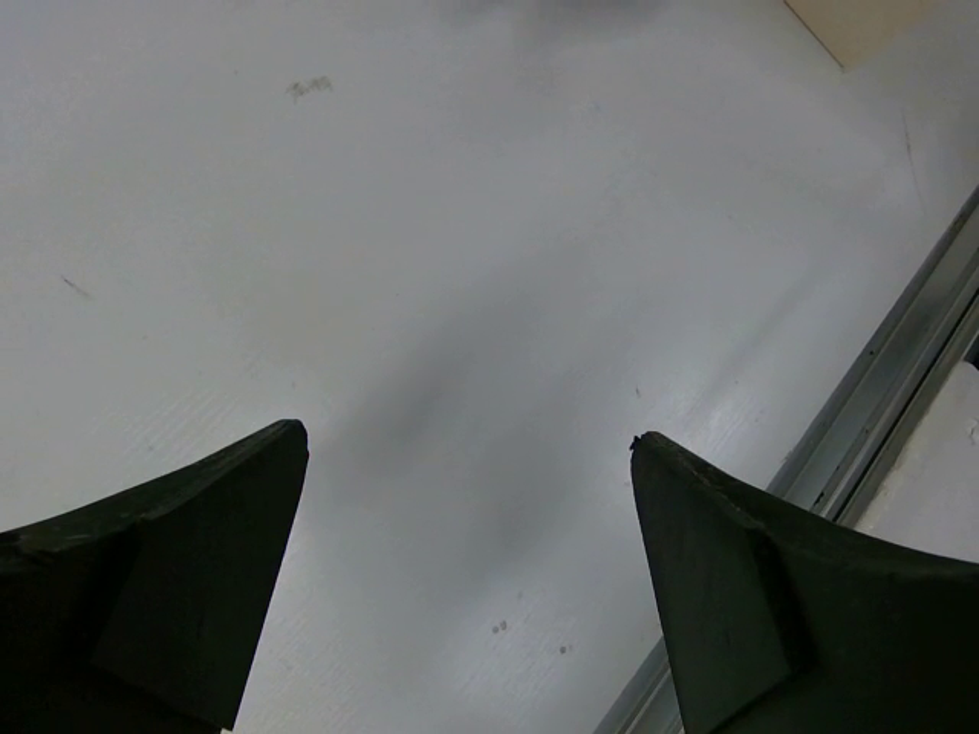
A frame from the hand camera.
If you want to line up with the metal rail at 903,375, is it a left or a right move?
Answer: right
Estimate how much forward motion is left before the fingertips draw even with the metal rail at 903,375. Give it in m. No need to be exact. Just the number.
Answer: 0.20
